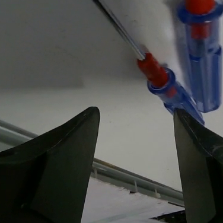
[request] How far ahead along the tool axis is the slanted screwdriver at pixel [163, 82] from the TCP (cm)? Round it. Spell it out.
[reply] two centimetres
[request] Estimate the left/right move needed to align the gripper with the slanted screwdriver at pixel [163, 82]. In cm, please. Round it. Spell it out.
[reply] two centimetres right
